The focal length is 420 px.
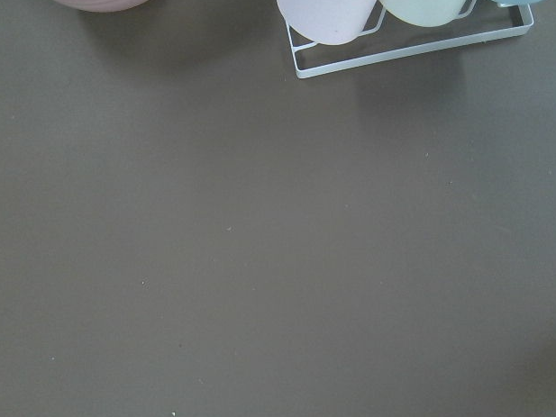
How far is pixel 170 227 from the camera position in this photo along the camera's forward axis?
40.4 cm

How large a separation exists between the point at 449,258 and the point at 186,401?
0.882 feet

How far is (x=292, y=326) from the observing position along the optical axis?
37.8cm

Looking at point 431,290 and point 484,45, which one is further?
point 484,45

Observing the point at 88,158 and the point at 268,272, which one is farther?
the point at 88,158

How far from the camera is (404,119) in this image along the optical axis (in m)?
0.40

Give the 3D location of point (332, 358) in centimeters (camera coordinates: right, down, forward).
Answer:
(4.8, 13.3, 37.0)

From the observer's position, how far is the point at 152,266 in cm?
39.9

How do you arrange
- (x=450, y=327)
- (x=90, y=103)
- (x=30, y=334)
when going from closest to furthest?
(x=450, y=327) < (x=30, y=334) < (x=90, y=103)

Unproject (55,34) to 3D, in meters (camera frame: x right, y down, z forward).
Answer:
(-0.239, -0.187, 0.452)

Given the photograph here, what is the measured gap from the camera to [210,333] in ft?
1.26

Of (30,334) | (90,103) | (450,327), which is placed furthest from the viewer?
(90,103)

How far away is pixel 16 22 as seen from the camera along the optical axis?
45.9 cm

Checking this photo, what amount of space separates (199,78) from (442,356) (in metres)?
0.35

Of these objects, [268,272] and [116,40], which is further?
[116,40]

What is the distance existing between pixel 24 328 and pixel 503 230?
45.6cm

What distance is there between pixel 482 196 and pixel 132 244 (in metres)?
0.33

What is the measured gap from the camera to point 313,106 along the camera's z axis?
413 millimetres

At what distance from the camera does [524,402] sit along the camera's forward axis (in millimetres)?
350

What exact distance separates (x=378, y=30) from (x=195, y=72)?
0.619ft

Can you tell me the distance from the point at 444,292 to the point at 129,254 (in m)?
0.29

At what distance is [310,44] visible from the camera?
0.42 meters

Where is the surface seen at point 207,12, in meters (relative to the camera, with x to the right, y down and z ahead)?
(-0.073, -0.205, 0.440)
